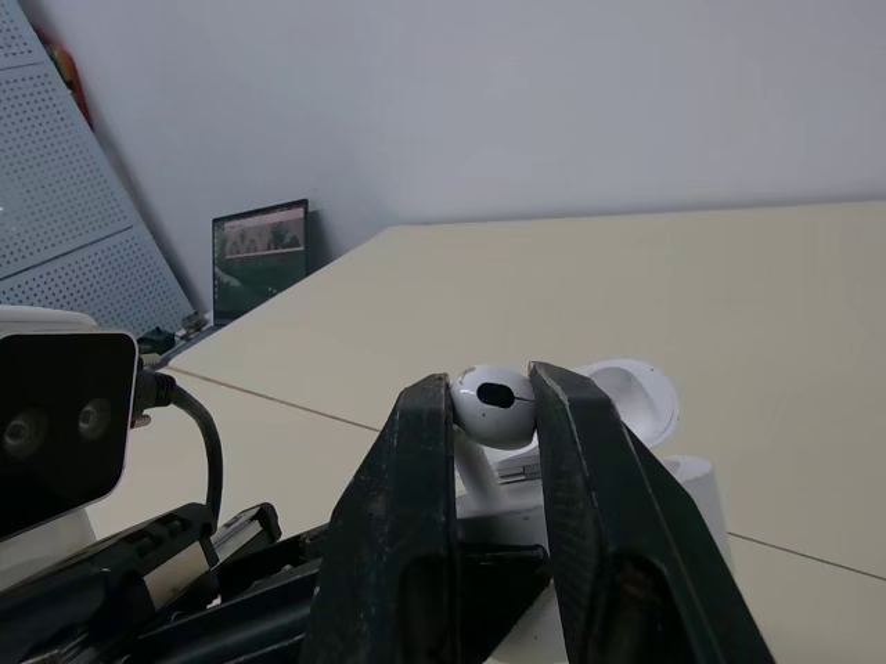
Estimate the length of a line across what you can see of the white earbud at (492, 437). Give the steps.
Physical span ~ 2.6 cm
Opposite edges: (492, 365), (492, 506)
Span in the image = 506 - 365 = 141 px
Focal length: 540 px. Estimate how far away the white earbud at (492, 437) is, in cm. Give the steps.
Distance = focal length * physical span / span in the image = 540 * 2.6 / 141 = 10.0 cm
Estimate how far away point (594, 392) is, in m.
0.080
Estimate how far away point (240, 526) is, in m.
0.155
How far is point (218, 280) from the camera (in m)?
1.081
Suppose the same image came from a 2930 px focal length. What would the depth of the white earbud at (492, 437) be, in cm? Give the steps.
Distance = focal length * physical span / span in the image = 2930 * 2.6 / 141 = 54.0 cm
